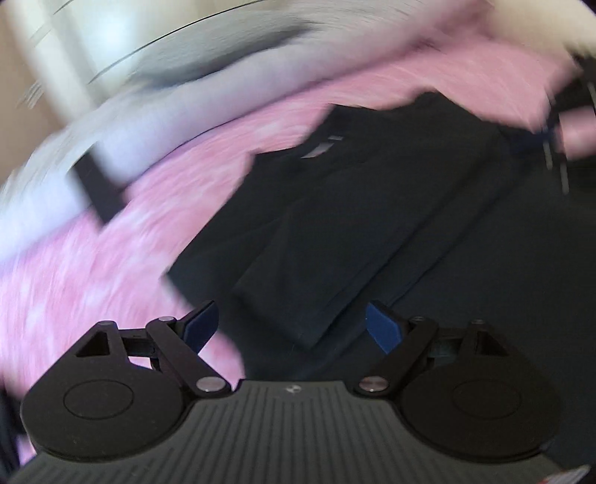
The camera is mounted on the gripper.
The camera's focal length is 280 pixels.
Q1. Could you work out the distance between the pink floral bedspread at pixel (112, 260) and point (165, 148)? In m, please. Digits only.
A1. 0.255

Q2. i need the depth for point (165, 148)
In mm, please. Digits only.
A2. 492

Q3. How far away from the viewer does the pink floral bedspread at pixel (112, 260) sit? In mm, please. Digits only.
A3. 369

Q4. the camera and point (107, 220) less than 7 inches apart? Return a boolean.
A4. false

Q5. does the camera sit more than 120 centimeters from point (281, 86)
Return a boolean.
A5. false

